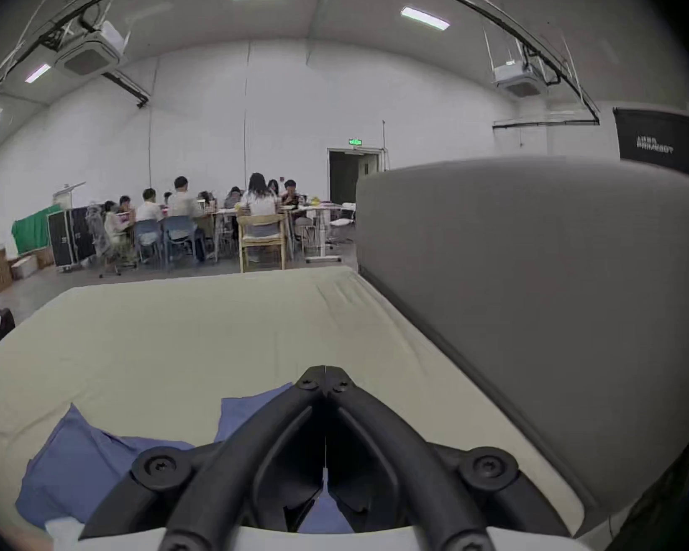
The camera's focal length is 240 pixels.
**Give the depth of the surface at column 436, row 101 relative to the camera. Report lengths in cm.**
approx. 585.8 centimetres

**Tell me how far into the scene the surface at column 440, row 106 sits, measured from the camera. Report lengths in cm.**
approx. 594.9 centimetres

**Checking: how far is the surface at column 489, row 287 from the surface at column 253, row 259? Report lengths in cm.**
approx. 325.4 centimetres

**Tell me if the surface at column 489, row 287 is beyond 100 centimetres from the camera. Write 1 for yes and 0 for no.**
0

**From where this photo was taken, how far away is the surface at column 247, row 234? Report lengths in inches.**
approx. 108.8 inches

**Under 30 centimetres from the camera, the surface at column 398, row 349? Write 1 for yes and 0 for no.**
0

